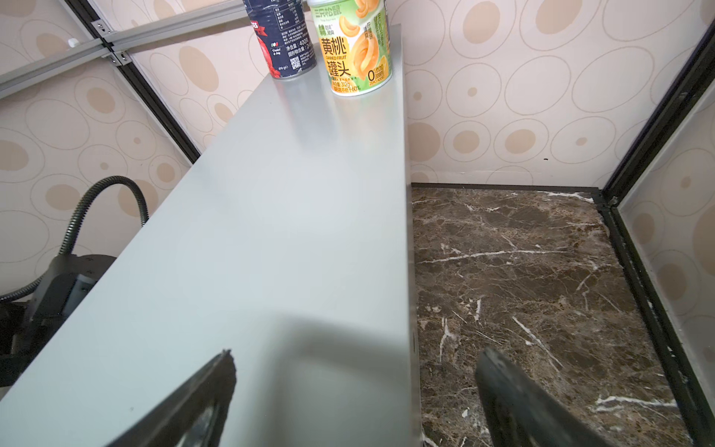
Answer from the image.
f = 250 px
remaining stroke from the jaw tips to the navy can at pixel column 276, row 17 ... 319 millimeters
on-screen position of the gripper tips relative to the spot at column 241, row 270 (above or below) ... below
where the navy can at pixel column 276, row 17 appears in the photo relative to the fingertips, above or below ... above
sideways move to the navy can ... left by 95 millimeters
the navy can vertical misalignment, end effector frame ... up by 159 millimeters
